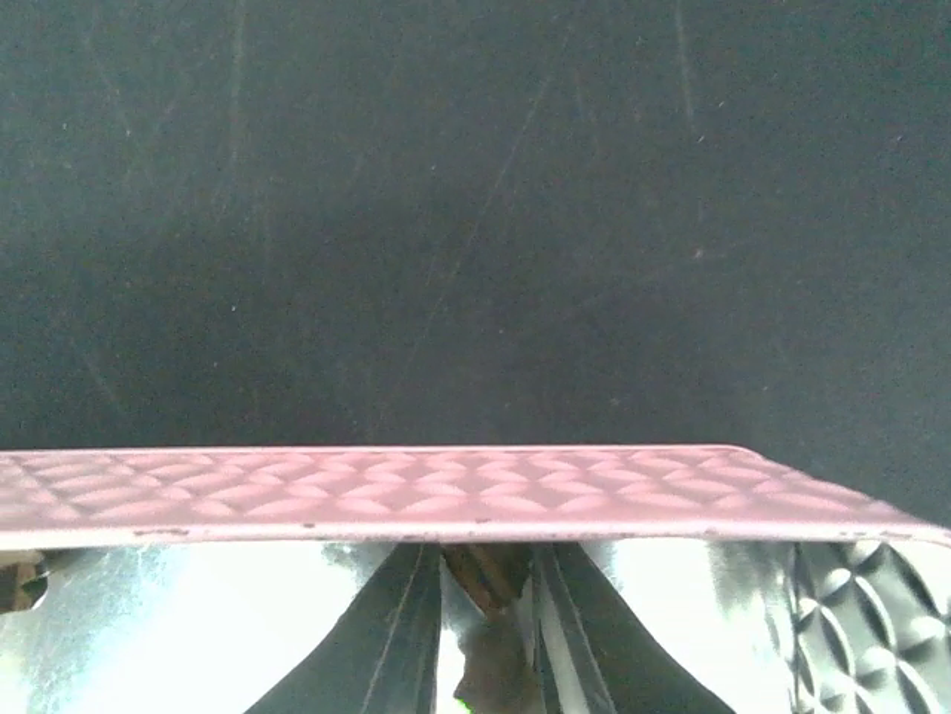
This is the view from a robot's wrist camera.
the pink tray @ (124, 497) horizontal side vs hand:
Left.
